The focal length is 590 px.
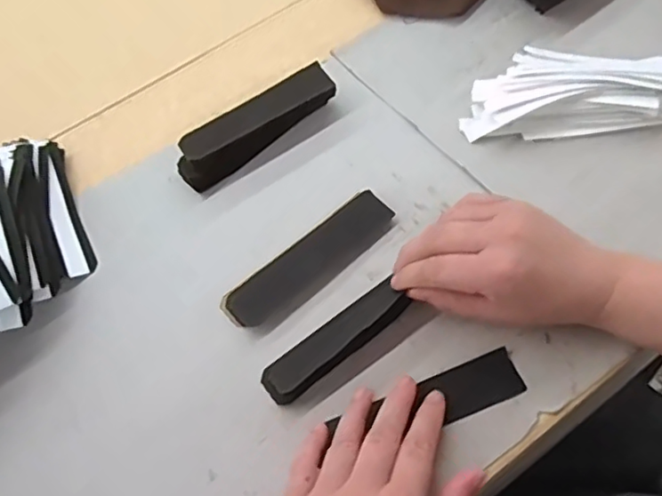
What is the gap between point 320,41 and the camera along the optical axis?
572 mm

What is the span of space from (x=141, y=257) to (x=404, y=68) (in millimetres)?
288

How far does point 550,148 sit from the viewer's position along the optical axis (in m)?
0.469

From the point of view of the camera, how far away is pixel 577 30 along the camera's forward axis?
0.530 metres

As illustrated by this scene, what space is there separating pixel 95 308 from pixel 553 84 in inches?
15.91

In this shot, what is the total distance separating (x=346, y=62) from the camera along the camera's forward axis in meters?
0.555

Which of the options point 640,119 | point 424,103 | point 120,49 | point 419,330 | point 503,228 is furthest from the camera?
point 120,49

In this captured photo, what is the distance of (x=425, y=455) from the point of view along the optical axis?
0.335m

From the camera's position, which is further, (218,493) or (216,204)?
(216,204)

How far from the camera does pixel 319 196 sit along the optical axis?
0.475m

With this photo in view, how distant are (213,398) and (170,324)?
0.069 metres

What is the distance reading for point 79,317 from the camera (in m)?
0.445

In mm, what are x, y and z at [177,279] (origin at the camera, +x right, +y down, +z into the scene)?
(-118, 24, 453)

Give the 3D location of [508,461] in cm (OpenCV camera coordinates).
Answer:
(10.7, 12.8, 35.3)

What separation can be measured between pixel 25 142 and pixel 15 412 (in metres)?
0.233

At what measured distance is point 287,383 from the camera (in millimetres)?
381

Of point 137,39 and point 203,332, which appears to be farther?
point 137,39

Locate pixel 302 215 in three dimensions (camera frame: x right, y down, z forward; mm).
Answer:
(-22, -26, 468)

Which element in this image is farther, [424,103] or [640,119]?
[424,103]

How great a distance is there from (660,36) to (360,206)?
321 mm

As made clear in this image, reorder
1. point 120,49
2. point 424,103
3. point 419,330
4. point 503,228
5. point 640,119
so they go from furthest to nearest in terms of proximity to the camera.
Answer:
point 120,49, point 424,103, point 640,119, point 419,330, point 503,228

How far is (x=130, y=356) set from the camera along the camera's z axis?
1.392 ft

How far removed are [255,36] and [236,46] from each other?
2.2cm
